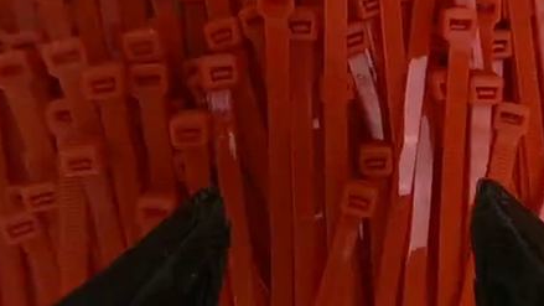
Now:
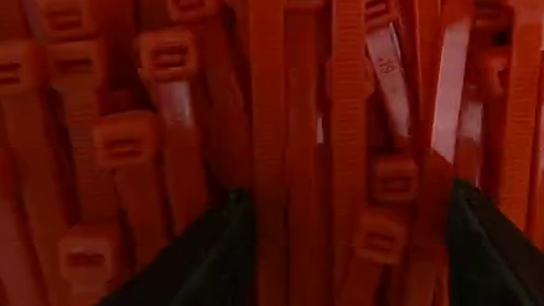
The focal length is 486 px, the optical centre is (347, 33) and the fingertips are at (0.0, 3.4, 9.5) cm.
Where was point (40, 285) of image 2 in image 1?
[120, 231]
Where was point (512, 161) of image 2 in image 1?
[450, 147]
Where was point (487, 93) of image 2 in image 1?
[433, 99]
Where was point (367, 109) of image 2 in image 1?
[347, 108]
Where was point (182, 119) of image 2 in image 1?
[227, 115]
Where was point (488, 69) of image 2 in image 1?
[433, 82]
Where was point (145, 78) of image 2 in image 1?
[197, 87]
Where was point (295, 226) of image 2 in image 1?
[299, 191]
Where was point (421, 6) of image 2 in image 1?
[388, 38]
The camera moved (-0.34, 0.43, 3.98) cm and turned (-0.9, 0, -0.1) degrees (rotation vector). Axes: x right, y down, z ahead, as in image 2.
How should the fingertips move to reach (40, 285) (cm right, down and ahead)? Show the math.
Same point in image 1: (120, 231)
Lens distortion: small
With the camera's turn undone = (120, 231) rotated by (0.9, 0, 0.1) degrees = (121, 222)
Parallax in x = 121 - 40 = 81 px
Pixels from centre = 121 - 347 = -226 px
Depth = (focal length * move right - pixels from centre * move ahead) / parallax = (486 * (-0.34) - (-226) * 3.98) / 81 = (-165.24 - (-899.48)) / 81 = 734.24 / 81 = 9.1 cm
Right of the camera = (x - centre x) * depth / focal length = (40 - 347) * 9.1 / 486 = -5.7 cm
Down from the camera = (y - centre y) * depth / focal length = (285 - 33) * 9.1 / 486 = 4.7 cm
Offset = (right, down, depth) - fingertips = (-5.7, 4.7, 9.1) - (0.0, 3.4, 9.5) = (-5.7, 1.3, -0.4) cm
Would closing now pinch that exact spot? no
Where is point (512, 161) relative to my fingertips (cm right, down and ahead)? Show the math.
Same point in image 1: (450, 147)
Lens distortion: small
With the camera's turn undone = (450, 147) rotated by (0.9, 0, 0.1) degrees = (449, 139)
Parallax in x = 449 - 512 = -63 px
Pixels from centre = 449 - 347 = 102 px
Depth = (focal length * move right - pixels from centre * move ahead) / parallax = (486 * (-0.34) - 102 * 3.98) / (-63) = (-165.24 - 405.96) / (-63) = -571.2 / (-63) = 9.1 cm
Right of the camera = (x - centre x) * depth / focal length = (512 - 347) * 9.1 / 486 = 3.1 cm
Down from the camera = (y - centre y) * depth / focal length = (161 - 33) * 9.1 / 486 = 2.4 cm
Offset = (right, down, depth) - fingertips = (3.1, 2.4, 9.1) - (0.0, 3.4, 9.5) = (3.1, -1.0, -0.4) cm
Would closing now pinch that exact spot? maybe
